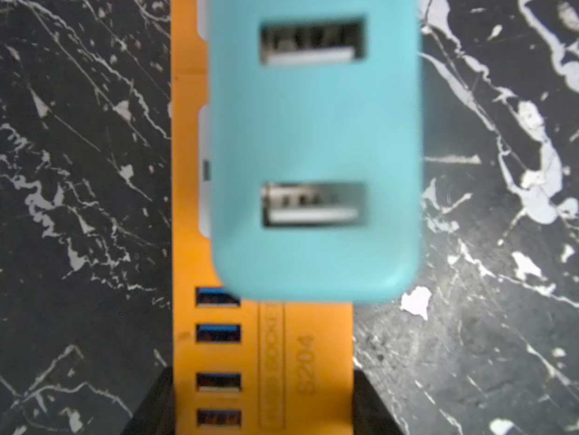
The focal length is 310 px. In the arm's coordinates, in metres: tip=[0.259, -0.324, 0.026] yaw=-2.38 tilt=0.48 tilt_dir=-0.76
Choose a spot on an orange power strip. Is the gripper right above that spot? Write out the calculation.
Orange power strip: at (313, 403)
Going straight down, the gripper lands at: (266, 389)
Error right in the image ≈ 0.012 m
Error up in the image ≈ 0.005 m (measured in the arm's xy plane; from this camera angle, the point appears below the landing spot)
Image right, in the arm's axes = (cos(yaw), sin(yaw)) = (cos(-2.38), sin(-2.38)) = (-0.724, -0.690)
Image up, in the arm's axes = (-sin(yaw), cos(yaw)) = (0.690, -0.724)
Move = error right * image right + error up * image up = 0.012 * (-0.724, -0.690) + 0.005 * (0.690, -0.724) = (-0.005, -0.012) m
New position = tip + move = (0.259, -0.324) + (-0.005, -0.012) = (0.254, -0.336) m
Length of the move = sqrt((-0.005)^2 + (-0.012)^2) = 0.013 m
Lined up (within 0.02 m)? 0.013 < 0.02, so yes
